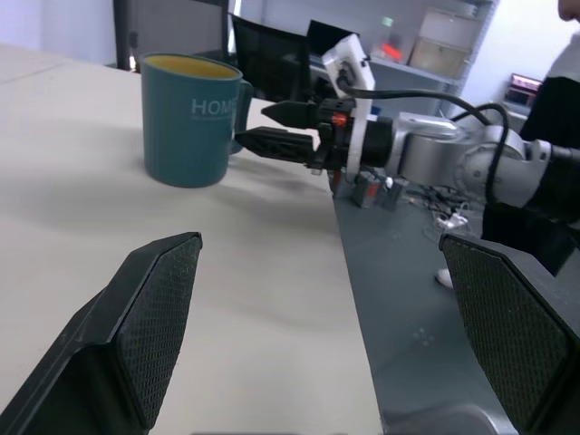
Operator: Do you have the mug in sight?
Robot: yes
